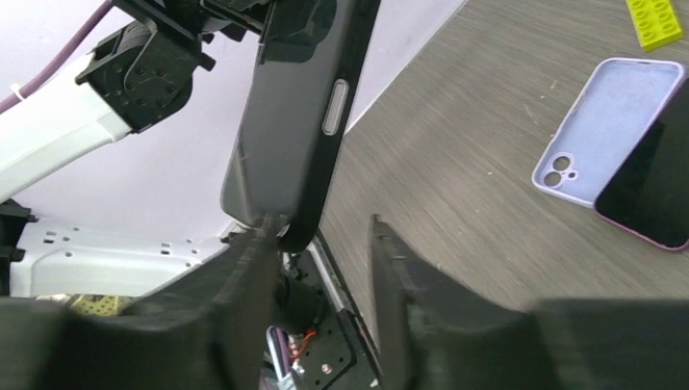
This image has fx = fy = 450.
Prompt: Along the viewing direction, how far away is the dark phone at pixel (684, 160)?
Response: Close to 14.1 inches.

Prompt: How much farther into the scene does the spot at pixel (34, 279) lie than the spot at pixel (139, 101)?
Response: My estimate is 2.6 inches.

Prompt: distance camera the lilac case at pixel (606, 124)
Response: Close to 16.8 inches.

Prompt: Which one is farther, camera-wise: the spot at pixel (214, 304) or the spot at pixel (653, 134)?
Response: Farther: the spot at pixel (653, 134)

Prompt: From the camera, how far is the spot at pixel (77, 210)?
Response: It's about 28.7 inches away.

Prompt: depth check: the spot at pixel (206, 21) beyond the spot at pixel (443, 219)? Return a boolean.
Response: false

